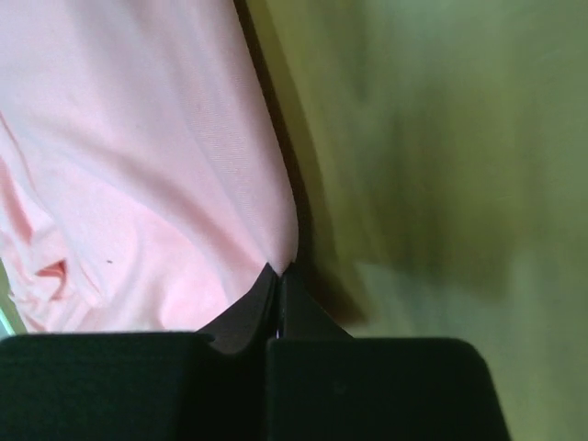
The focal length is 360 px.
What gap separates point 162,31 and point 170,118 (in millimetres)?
34

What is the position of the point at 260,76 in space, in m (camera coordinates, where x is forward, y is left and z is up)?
(0.140, 0.014, 0.058)

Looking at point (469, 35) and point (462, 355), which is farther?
point (469, 35)

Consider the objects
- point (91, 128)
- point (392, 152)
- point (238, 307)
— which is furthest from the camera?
point (91, 128)

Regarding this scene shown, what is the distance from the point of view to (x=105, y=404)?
0.030 m

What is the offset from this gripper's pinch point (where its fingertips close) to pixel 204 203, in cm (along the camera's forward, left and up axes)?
(2.1, 3.8, 2.7)

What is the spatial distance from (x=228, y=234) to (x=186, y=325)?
0.270 feet

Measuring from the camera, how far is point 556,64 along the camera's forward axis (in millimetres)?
94

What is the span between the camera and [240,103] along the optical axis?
5.30 inches

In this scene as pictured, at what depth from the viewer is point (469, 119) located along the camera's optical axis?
0.359 ft

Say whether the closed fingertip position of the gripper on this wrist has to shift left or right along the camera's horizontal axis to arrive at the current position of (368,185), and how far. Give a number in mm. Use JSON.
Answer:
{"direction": "right", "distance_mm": 33}

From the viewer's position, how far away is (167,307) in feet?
0.733

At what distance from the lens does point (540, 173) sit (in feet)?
0.346

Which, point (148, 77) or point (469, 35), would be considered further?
point (148, 77)

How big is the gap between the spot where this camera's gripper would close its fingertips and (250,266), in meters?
0.026

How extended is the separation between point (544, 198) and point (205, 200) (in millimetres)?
133

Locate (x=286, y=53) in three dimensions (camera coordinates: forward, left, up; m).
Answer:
(0.131, 0.004, 0.063)

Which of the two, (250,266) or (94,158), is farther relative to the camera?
(94,158)

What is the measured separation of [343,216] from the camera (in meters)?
0.145

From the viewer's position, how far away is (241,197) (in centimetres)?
15.0

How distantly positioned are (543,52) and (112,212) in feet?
0.715

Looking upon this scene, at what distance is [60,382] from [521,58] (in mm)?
122

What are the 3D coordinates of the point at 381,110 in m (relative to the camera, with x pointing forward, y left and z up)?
(0.122, -0.029, 0.039)

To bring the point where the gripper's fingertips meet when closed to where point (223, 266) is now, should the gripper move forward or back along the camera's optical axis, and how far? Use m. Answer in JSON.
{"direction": "forward", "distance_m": 0.025}

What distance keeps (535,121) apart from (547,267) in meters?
0.047

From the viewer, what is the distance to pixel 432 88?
11.2 cm

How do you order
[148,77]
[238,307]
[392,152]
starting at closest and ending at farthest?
[238,307] < [392,152] < [148,77]
